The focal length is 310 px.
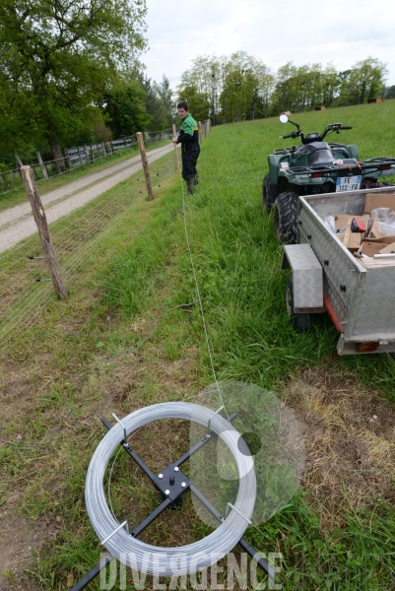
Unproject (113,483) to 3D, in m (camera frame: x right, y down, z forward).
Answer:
(-0.46, 1.02, 1.68)

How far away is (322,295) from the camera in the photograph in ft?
7.02

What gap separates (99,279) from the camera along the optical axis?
365 cm

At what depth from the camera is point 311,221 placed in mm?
2398

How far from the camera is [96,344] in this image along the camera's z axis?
2.69m

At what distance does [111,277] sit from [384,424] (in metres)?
2.89

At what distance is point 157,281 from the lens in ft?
11.4

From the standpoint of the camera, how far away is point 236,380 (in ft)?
7.03

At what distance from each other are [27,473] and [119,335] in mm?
1210

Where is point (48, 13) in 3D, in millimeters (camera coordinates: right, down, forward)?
(-5993, -11370, 12430)

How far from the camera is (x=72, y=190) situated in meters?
9.71

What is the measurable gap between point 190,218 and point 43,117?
13556 mm

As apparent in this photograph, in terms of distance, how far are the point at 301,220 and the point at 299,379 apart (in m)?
1.45

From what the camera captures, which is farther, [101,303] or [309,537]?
[101,303]

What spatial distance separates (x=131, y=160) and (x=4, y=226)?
35.8 feet

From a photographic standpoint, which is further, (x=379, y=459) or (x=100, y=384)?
(x=100, y=384)

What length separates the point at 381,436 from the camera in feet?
5.74

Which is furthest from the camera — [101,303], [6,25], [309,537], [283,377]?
[6,25]

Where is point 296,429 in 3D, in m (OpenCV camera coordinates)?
(0.59, 0.80, 1.83)

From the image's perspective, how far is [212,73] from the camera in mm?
60062

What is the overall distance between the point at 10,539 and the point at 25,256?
401 cm

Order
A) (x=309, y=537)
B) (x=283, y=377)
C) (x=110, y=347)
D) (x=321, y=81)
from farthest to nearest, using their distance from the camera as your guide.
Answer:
(x=321, y=81) > (x=110, y=347) > (x=283, y=377) > (x=309, y=537)

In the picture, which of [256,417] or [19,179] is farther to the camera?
[19,179]
